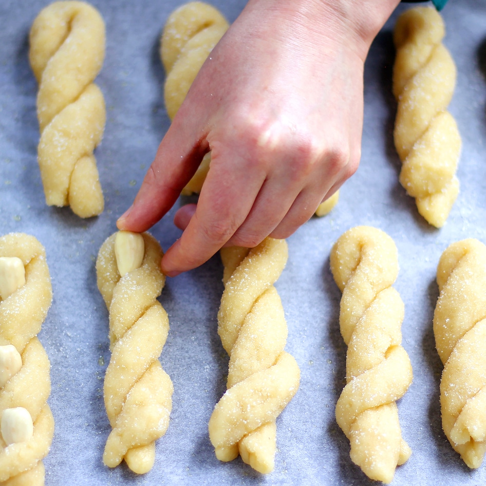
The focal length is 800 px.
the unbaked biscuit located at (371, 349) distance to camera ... 39 cm
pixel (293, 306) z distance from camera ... 42 cm
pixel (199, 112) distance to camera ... 37 cm
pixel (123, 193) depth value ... 45 cm
